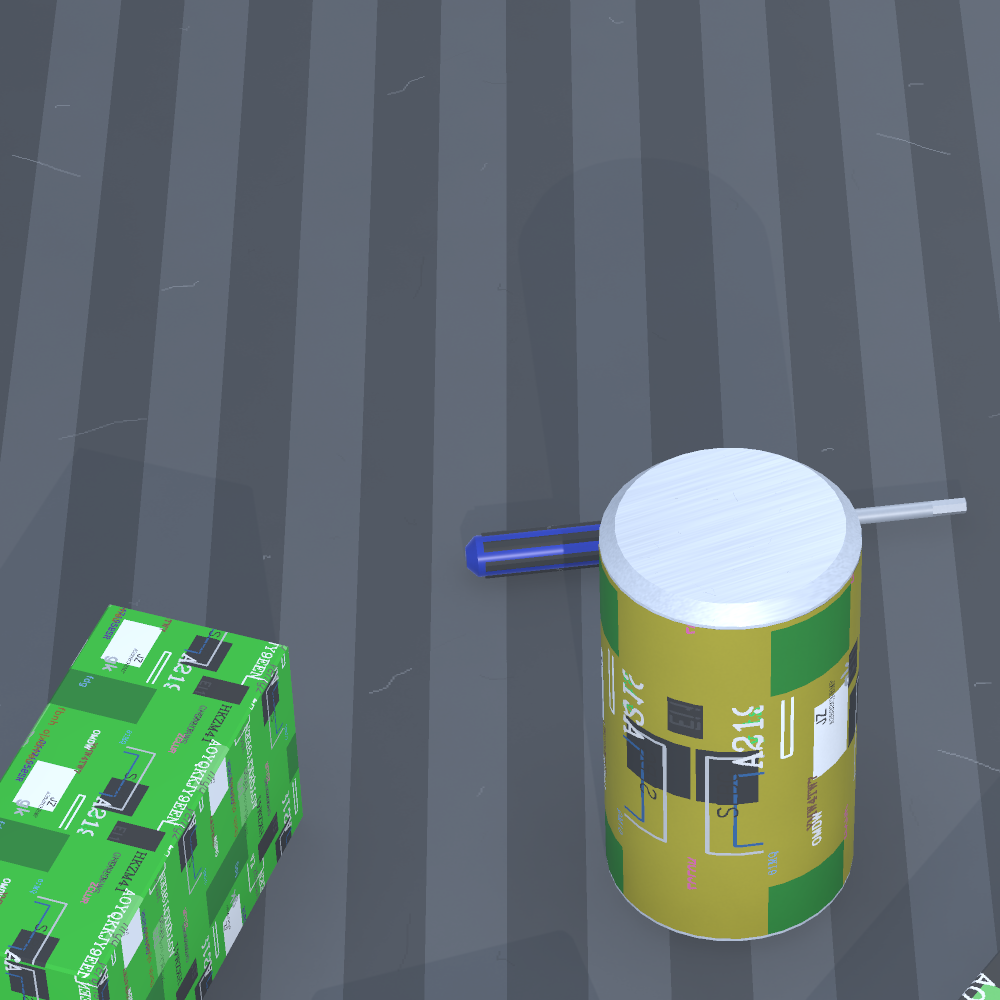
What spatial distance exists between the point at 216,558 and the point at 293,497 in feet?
0.109

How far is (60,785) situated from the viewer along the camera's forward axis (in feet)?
3.809

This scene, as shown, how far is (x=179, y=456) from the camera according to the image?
1.352 metres

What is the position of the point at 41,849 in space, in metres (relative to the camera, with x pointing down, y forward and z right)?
(0.088, 1.144, -0.115)

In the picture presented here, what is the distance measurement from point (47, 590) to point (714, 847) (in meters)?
0.239

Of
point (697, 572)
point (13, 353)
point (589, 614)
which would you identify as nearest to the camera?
point (697, 572)

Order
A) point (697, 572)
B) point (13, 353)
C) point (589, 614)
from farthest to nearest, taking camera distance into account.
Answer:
point (13, 353), point (589, 614), point (697, 572)

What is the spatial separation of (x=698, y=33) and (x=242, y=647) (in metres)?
0.383

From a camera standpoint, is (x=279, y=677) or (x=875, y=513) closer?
(x=279, y=677)

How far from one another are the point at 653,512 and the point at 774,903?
116 mm

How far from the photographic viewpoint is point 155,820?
45.30 inches

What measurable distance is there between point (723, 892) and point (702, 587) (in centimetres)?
10.0

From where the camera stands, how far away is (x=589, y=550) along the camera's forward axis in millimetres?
1303

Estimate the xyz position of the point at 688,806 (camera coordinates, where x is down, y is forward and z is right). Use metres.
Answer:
(0.078, 1.166, 0.048)

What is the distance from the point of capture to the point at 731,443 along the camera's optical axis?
4.426 ft

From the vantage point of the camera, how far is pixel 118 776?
1.163 m

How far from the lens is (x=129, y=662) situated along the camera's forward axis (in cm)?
119.3

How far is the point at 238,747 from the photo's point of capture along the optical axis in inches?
46.31

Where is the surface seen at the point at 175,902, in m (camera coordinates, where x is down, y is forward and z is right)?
(0.102, 1.155, -0.082)

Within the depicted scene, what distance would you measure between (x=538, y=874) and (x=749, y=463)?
137 millimetres

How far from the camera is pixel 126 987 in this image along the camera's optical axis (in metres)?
1.134
